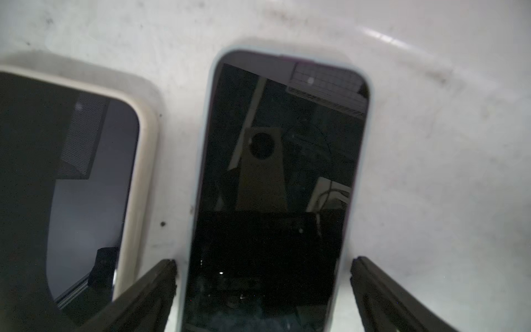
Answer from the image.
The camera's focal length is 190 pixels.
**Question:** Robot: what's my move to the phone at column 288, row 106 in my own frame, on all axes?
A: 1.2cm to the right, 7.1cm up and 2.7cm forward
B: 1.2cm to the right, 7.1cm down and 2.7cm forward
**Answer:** A

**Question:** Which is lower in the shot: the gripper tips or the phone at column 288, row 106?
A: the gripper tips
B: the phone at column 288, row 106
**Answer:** A

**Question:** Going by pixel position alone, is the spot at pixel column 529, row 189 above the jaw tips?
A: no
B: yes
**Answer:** B

